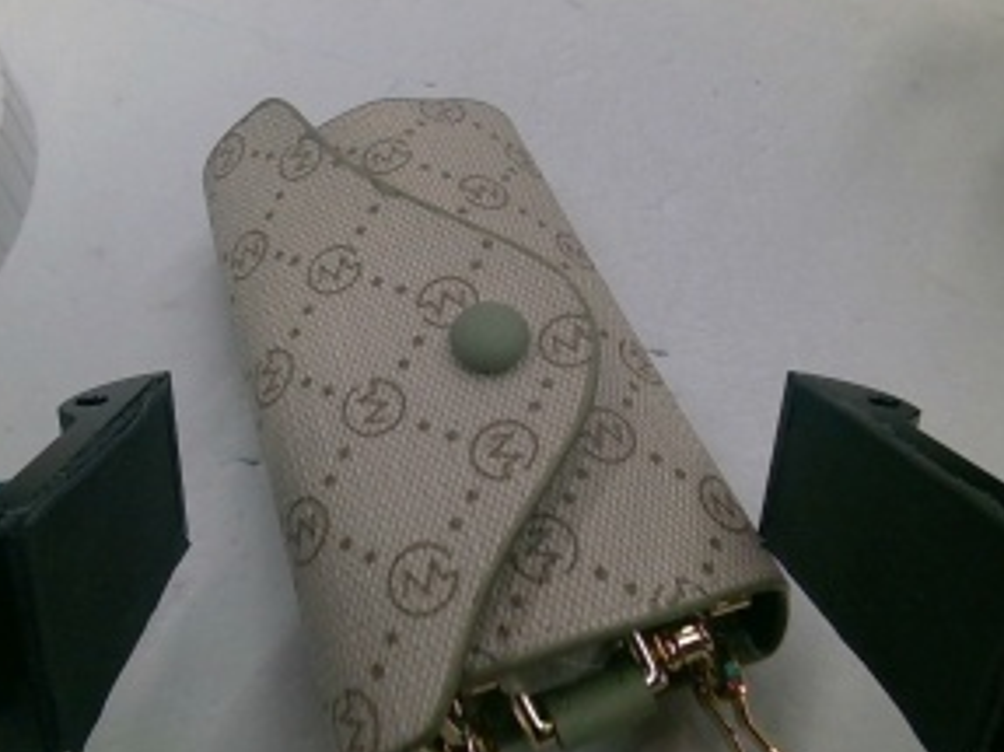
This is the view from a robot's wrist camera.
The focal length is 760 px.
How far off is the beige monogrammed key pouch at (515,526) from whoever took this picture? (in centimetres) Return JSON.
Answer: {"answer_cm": 8.8}
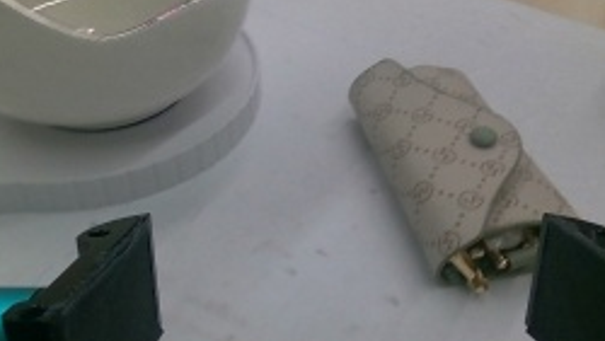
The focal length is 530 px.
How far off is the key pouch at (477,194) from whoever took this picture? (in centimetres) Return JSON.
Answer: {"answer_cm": 18.5}
